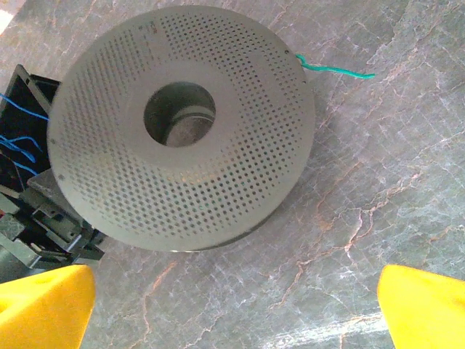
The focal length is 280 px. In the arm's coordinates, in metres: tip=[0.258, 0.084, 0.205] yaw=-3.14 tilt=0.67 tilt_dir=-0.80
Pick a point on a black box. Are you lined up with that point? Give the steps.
Black box: pixel (25, 80)
Where the gripper would land if lowered vertically: (336, 211)
Error right in the image ≈ -0.352 m
Error up in the image ≈ 0.152 m
Image right, in the arm's axes = (cos(yaw), sin(yaw)) = (cos(-3.14), sin(-3.14)) = (-1.000, -0.002)
Image up, in the arm's axes = (-sin(yaw), cos(yaw)) = (0.002, -1.000)
Move = error right × image right + error up × image up = -0.352 × (-1.000, -0.002) + 0.152 × (0.002, -1.000) = (0.352, -0.151) m
Goal = tip + move = (0.258, 0.084) + (0.352, -0.151) = (0.610, -0.067) m
Length of the move = √(0.352² + (-0.151)²) = 0.383 m
Lined up (within 0.02 m)? 0.383 ≥ 0.02, so no
